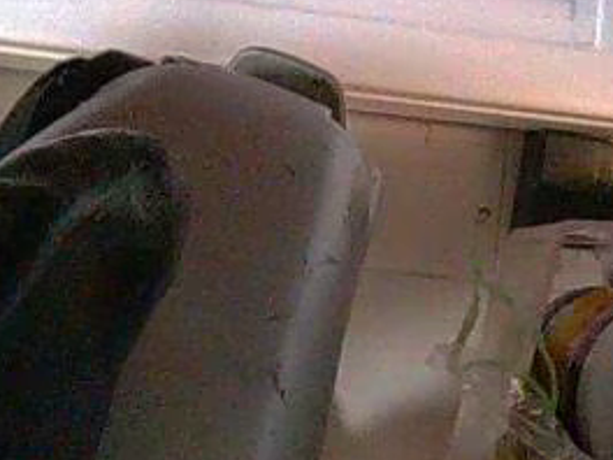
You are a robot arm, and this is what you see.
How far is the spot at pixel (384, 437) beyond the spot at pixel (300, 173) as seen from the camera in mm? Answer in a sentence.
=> The offset in depth of the spot at pixel (384, 437) relative to the spot at pixel (300, 173) is 405 mm.
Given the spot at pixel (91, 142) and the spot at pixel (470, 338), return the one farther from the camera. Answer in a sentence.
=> Depth comparison of the spot at pixel (91, 142) and the spot at pixel (470, 338): the farther is the spot at pixel (470, 338).
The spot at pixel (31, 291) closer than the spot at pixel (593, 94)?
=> Yes
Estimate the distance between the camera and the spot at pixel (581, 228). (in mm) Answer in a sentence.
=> The depth of the spot at pixel (581, 228) is 422 mm.
